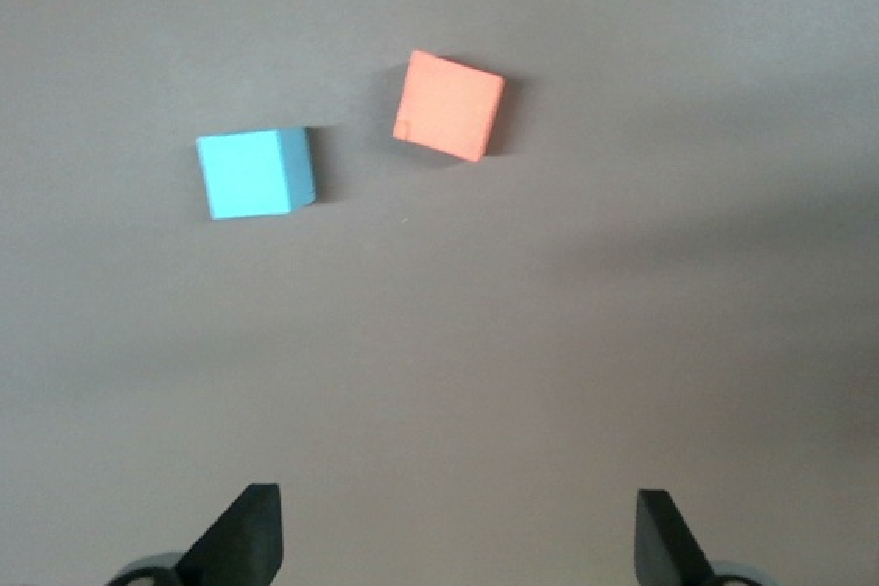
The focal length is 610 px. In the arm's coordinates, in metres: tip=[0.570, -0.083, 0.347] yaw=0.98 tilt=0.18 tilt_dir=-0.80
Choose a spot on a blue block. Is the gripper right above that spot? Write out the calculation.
Blue block: pixel (259, 172)
Spot straight below the gripper: (500, 256)
Error right in the image ≈ -0.170 m
Error up in the image ≈ 0.077 m
Image right, in the arm's axes = (cos(yaw), sin(yaw)) = (cos(0.98), sin(0.98)) = (0.557, 0.830)
Image up, in the arm's axes = (-sin(yaw), cos(yaw)) = (-0.830, 0.557)
Move = error right * image right + error up * image up = -0.170 * (0.557, 0.830) + 0.077 * (-0.830, 0.557) = (-0.159, -0.098) m
New position = tip + move = (0.570, -0.083) + (-0.159, -0.098) = (0.411, -0.181) m
Distance to move = sqrt((-0.159)^2 + (-0.098)^2) = 0.187 m
Lined up (within 0.02 m)? 0.187 >= 0.02, so no
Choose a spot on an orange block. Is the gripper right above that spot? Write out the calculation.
Orange block: pixel (449, 105)
Spot straight below the gripper: (500, 256)
Error right in the image ≈ -0.031 m
Error up in the image ≈ 0.120 m
Image right, in the arm's axes = (cos(yaw), sin(yaw)) = (cos(0.98), sin(0.98)) = (0.557, 0.830)
Image up, in the arm's axes = (-sin(yaw), cos(yaw)) = (-0.830, 0.557)
Move = error right * image right + error up * image up = -0.031 * (0.557, 0.830) + 0.120 * (-0.830, 0.557) = (-0.117, 0.041) m
New position = tip + move = (0.570, -0.083) + (-0.117, 0.041) = (0.453, -0.042) m
Distance to move = sqrt((-0.117)^2 + 0.041^2) = 0.124 m
Lined up (within 0.02 m)? 0.124 >= 0.02, so no
